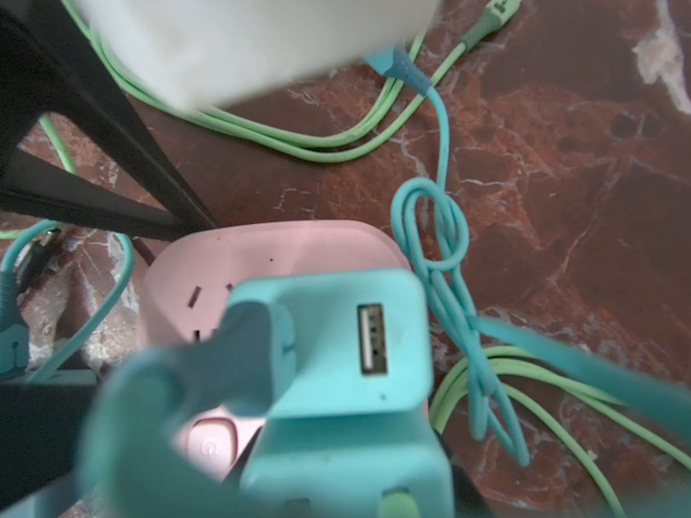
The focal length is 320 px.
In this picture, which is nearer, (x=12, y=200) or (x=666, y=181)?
(x=12, y=200)

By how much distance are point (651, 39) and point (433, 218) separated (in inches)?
4.93

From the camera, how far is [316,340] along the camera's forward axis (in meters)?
0.061

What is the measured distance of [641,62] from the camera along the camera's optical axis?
143 millimetres

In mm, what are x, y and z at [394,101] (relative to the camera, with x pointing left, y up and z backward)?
(-22, 67, -144)

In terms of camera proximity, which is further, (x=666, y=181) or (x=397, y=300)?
(x=666, y=181)

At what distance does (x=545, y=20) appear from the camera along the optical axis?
146mm

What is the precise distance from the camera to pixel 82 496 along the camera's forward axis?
12.3 centimetres

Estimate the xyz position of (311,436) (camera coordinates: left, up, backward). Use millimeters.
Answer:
(7, -32, -62)

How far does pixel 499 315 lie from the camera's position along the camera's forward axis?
0.445 ft

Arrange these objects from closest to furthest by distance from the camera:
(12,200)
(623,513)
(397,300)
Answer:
(397,300) < (12,200) < (623,513)

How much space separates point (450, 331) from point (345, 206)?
6.9 cm

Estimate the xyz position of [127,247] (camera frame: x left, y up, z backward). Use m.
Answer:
(0.095, 0.005, -0.137)

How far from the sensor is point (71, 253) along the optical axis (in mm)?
142

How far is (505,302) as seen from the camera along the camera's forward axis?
136 mm

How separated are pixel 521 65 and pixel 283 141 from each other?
0.113 m

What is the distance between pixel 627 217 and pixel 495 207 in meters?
0.057

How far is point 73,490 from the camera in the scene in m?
0.119

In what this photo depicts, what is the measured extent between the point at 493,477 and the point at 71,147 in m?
0.230

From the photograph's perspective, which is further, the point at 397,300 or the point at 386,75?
the point at 386,75

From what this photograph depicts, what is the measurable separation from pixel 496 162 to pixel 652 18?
95mm

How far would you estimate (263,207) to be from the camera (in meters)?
0.142

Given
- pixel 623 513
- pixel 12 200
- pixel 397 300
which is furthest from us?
pixel 623 513
